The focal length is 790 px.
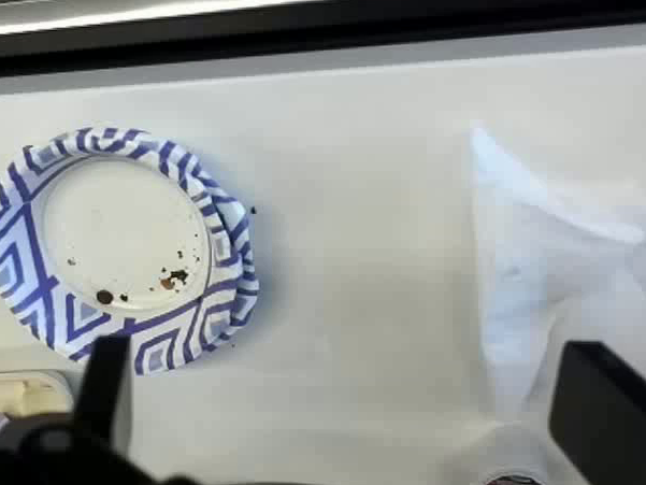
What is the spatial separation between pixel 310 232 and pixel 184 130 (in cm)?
9.2

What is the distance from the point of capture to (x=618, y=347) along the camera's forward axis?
1.503 ft

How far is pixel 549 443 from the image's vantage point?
504mm

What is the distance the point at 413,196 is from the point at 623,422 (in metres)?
0.301

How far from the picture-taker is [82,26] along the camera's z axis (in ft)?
1.598

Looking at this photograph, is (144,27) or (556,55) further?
(144,27)

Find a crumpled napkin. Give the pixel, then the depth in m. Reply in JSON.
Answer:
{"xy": [531, 260], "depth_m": 0.438}

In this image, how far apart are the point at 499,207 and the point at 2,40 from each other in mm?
324

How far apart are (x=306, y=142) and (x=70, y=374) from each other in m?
0.246

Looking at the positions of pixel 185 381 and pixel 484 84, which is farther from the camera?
pixel 185 381

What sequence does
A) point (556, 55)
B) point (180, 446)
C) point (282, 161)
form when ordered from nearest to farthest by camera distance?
point (556, 55)
point (282, 161)
point (180, 446)

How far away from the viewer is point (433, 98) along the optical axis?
0.414 meters

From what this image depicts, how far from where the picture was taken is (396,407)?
0.505 metres

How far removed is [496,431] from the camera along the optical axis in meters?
0.504

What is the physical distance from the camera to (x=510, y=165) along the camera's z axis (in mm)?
424

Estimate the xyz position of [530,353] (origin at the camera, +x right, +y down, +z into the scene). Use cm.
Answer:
(11.3, 6.2, 46.2)

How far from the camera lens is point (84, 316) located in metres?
0.487

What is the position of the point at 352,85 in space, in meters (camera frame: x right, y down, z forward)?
(0.013, -0.080, 0.415)

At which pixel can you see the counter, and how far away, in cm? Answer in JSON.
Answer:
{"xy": [358, 219], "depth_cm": 44.9}

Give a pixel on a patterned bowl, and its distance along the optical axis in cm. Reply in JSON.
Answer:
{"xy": [120, 236], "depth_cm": 46.8}
